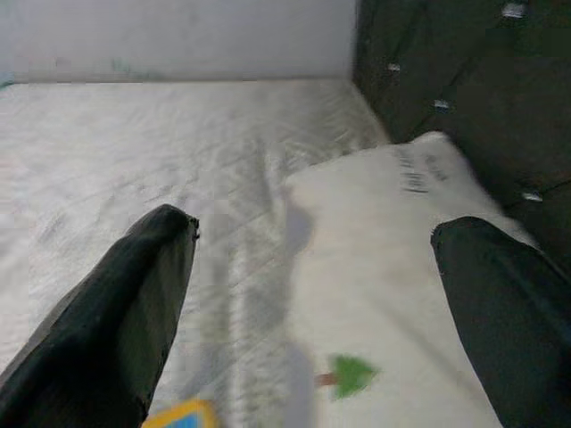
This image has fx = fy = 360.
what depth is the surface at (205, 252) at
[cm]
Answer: 64.1 cm
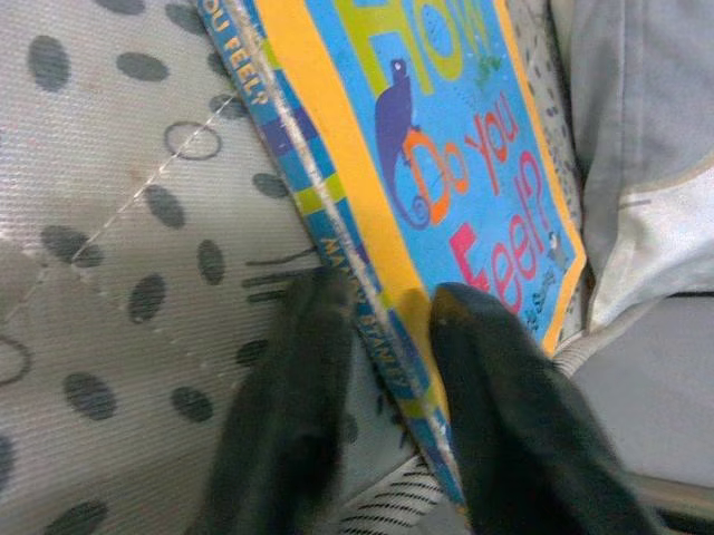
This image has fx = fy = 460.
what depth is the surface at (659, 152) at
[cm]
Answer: 25.8 cm
